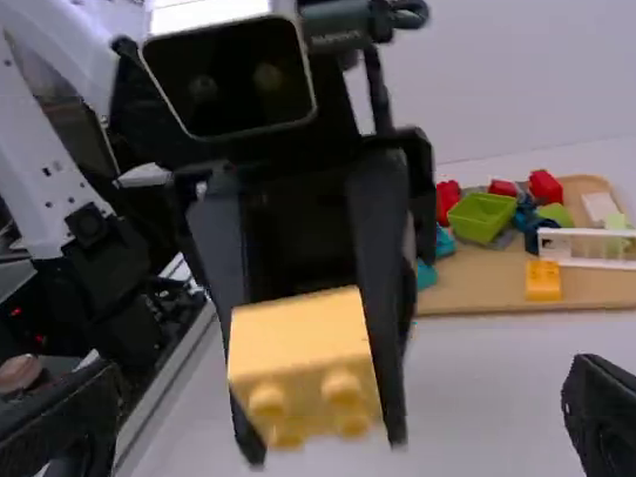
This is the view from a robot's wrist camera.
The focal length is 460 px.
### A time-of-flight sensor at the camera times light round trips. Which gives the shorter round trip: the yellow brick at (542, 281) or the yellow block at (304, 368)?
Options: the yellow block | the yellow brick
the yellow block

### A box must be placed so both the yellow brick at (542, 281) and the yellow block at (304, 368) are to its left in the image. Which one should it sit just beside, the yellow block at (304, 368) or the yellow brick at (542, 281)?
Options: the yellow block | the yellow brick
the yellow brick

